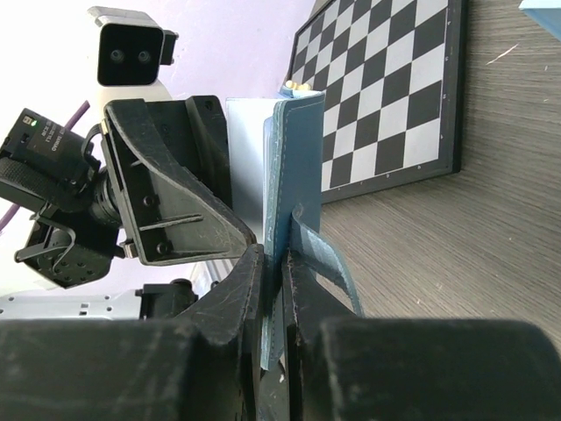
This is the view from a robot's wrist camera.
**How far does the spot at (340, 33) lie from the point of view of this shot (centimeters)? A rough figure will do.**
48 cm

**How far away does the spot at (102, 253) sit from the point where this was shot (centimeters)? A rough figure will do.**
32 cm

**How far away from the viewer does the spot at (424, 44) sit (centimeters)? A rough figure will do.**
34 cm

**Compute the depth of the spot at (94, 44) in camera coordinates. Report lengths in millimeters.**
229 mm

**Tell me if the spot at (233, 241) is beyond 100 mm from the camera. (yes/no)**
yes

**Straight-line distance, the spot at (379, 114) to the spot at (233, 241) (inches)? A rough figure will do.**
9 in

